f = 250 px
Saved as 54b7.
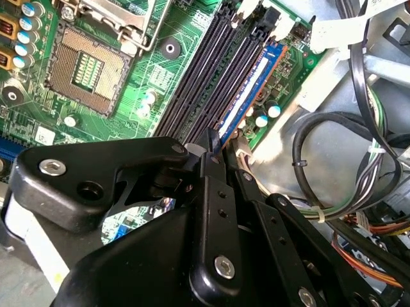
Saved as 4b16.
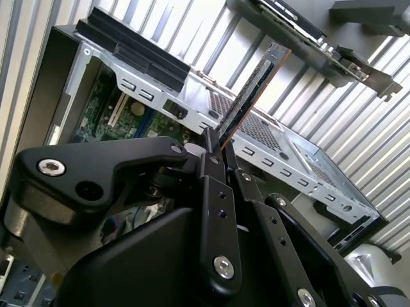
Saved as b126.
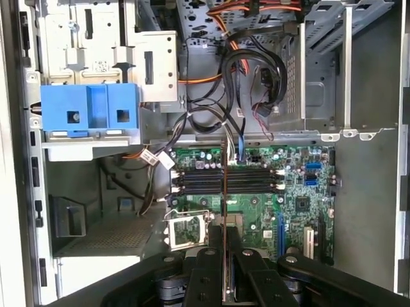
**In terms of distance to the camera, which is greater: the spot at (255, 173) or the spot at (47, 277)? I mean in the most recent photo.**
The spot at (255, 173).

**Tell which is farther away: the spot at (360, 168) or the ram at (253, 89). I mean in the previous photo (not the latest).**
The spot at (360, 168).

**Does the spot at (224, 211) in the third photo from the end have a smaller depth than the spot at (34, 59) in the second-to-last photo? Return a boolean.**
True

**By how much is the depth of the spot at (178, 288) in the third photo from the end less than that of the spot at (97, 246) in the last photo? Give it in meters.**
0.201 m.

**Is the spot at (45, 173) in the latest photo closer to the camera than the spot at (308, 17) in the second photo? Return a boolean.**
True

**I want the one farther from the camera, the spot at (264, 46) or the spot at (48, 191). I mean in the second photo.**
The spot at (264, 46).

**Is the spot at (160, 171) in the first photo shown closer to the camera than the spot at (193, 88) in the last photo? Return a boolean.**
True

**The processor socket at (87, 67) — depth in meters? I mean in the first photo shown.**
0.151 m.

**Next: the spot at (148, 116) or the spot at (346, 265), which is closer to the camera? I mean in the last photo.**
The spot at (148, 116).

